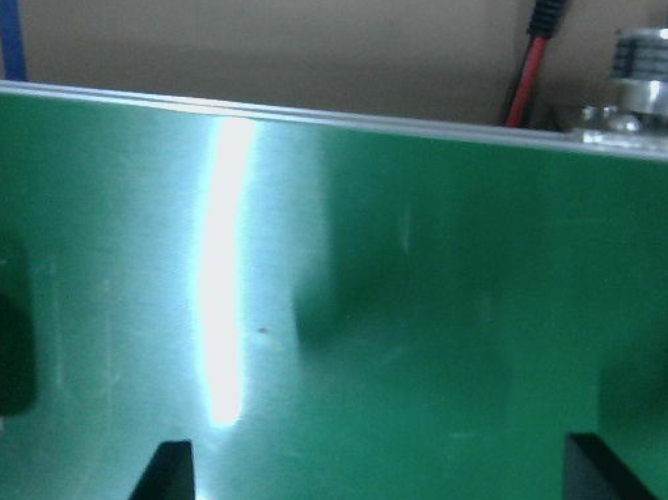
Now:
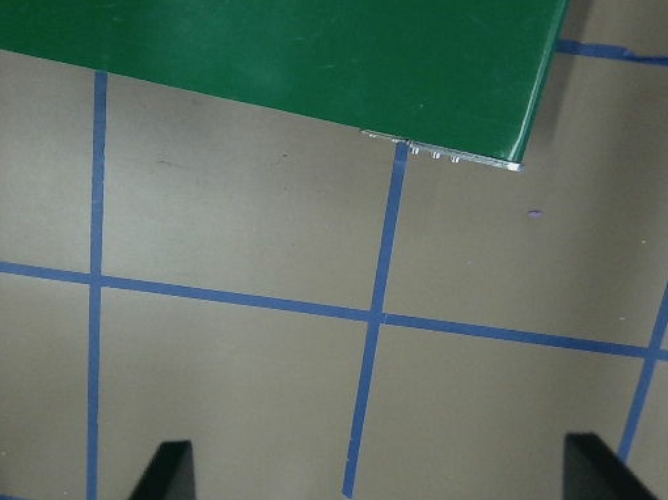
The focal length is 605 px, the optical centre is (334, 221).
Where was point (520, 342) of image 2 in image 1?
out of view
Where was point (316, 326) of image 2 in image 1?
out of view
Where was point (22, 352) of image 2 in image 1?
out of view
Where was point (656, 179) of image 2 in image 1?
out of view
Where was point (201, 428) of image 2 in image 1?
out of view
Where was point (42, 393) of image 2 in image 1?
out of view
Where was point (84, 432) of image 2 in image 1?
out of view
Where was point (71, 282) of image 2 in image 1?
out of view
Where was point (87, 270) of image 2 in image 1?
out of view
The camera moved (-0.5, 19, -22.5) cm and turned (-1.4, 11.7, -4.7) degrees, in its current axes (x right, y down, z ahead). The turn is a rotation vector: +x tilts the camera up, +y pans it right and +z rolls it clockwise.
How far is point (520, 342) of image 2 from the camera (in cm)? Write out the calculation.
Same point in image 1: out of view, so can't triangulate
Estimated depth ≈ 52.1 cm
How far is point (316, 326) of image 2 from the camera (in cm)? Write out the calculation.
Same point in image 1: out of view, so can't triangulate
Estimated depth ≈ 52.6 cm
